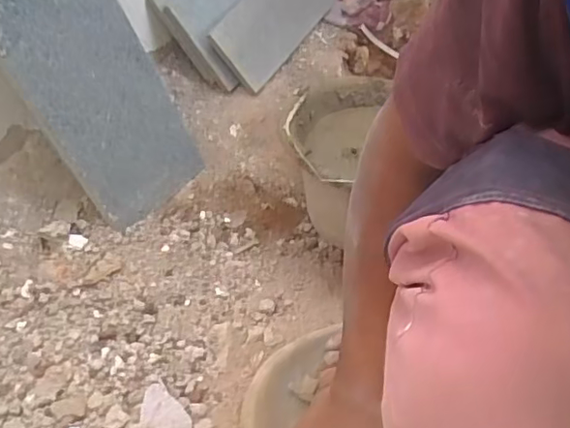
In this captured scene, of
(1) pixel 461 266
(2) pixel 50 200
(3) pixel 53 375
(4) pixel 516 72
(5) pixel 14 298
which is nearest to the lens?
(1) pixel 461 266

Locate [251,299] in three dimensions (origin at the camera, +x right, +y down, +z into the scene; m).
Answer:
(-0.034, 0.094, 0.667)

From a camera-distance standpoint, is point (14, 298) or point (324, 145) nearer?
point (14, 298)

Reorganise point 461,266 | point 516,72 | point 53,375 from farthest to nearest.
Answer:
point 53,375 → point 516,72 → point 461,266

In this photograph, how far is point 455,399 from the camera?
8.23 inches

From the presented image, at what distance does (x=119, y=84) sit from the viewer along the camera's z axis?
2.289 ft

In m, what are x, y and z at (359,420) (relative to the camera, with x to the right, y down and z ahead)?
(0.062, 0.163, 0.473)

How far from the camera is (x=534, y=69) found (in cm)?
27.2

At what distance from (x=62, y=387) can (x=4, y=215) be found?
0.24m

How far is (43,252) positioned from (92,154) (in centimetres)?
12.0

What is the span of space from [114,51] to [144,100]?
2.71 inches

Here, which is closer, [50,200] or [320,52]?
[50,200]

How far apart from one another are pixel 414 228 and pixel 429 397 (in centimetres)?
7.6

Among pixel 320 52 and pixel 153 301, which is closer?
pixel 153 301

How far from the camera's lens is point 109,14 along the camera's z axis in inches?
26.49

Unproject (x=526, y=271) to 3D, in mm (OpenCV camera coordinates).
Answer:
(90, 21, 203)

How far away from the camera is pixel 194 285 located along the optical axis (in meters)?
0.68

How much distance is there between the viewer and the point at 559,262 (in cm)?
20.3

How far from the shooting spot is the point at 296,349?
58.1cm

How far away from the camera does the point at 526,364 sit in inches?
7.65

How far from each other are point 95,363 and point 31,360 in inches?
2.36

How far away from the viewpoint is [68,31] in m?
0.65

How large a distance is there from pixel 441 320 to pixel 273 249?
1.770 feet
